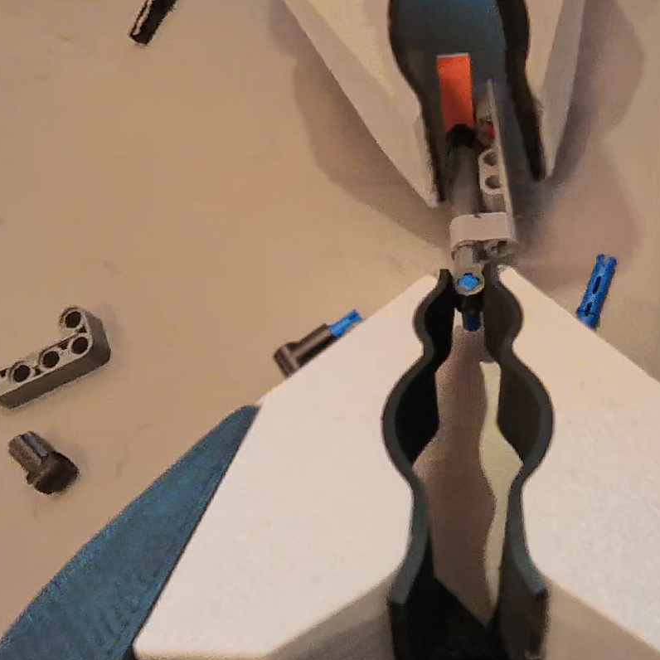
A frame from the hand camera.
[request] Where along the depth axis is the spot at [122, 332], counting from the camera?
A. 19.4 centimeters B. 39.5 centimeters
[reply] A.
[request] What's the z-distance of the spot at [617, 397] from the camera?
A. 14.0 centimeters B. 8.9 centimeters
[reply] B.
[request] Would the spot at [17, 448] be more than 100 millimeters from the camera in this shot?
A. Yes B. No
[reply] A.
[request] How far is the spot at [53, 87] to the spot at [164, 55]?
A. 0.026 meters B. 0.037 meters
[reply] B.
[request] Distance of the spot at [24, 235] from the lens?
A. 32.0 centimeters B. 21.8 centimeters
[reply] B.
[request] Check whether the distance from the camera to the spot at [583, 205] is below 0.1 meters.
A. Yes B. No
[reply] B.
